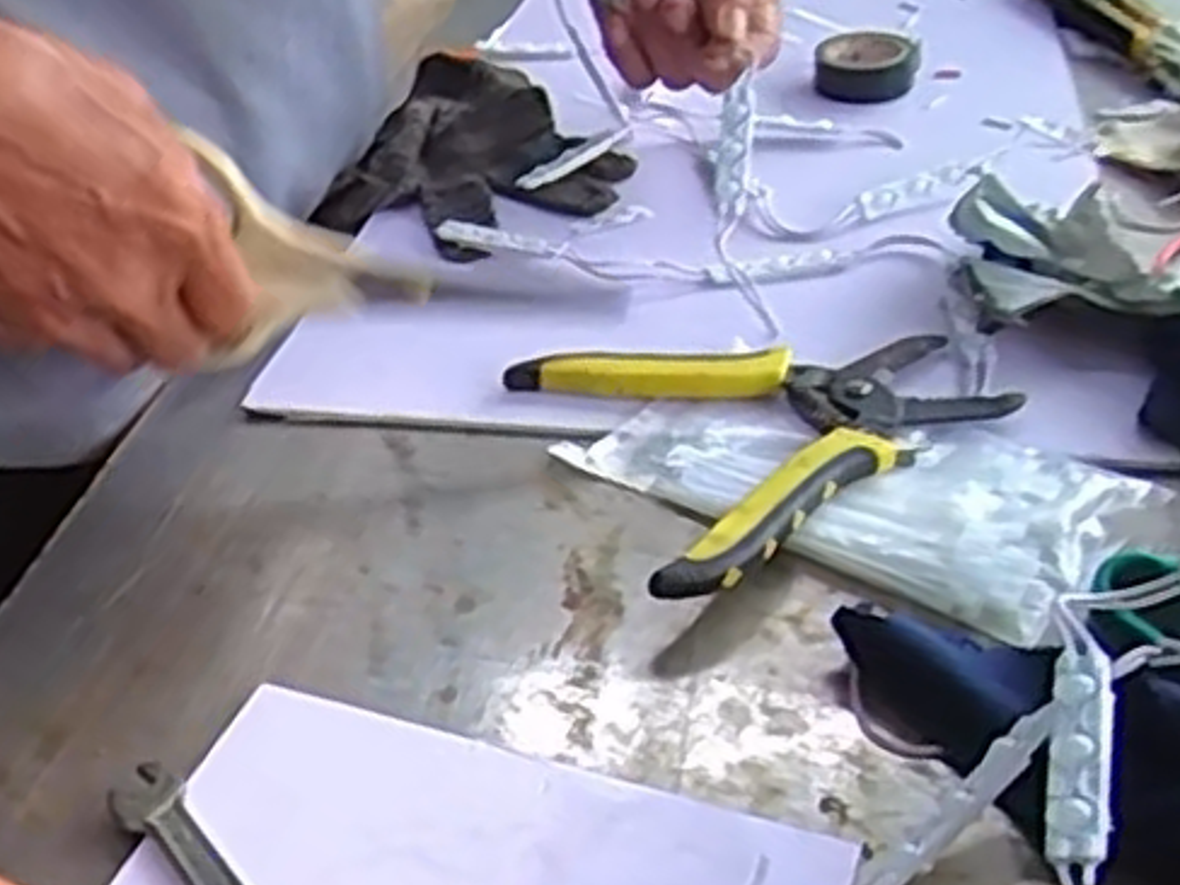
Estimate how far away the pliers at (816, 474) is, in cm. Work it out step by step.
Edge pixels: (504, 373), (1020, 406)
Physical size across the line of sight ≈ 17.3 cm
Size in the image = √((1020 - 504)² + (406 - 373)²) = 517 px
Focal length ≈ 1410 px
Distance = focal length × physical size / size in the image = 1410 × 17.3 / 517 = 47.2 cm
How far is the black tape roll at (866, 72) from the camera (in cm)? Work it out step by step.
Edge pixels: (813, 66), (920, 66)
Physical size across the line of sight ≈ 5.5 cm
Size in the image = 920 - 813 = 107 px
Distance = focal length × physical size / size in the image = 1410 × 5.5 / 107 = 72.5 cm
